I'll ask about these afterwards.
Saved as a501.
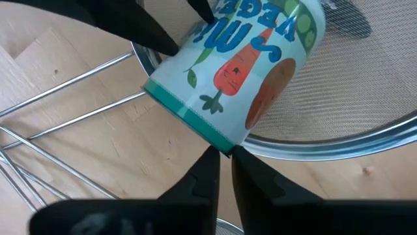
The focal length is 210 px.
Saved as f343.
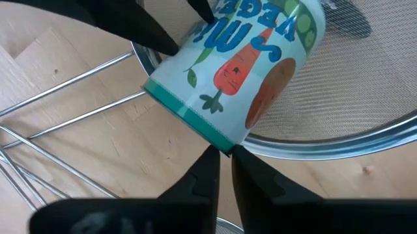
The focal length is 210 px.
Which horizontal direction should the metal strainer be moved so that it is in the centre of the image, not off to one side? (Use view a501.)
left
